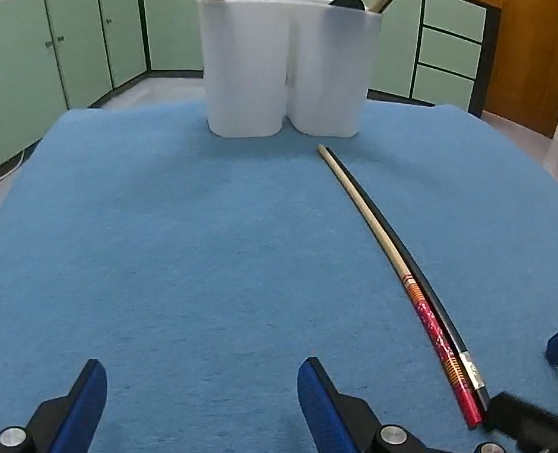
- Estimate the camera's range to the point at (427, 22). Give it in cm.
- 167 cm
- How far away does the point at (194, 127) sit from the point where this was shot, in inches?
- 13 in
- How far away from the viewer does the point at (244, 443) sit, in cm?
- 12 cm
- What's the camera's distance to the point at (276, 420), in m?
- 0.13 m
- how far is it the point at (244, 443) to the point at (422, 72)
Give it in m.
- 2.18 m
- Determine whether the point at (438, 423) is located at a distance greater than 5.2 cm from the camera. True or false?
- true
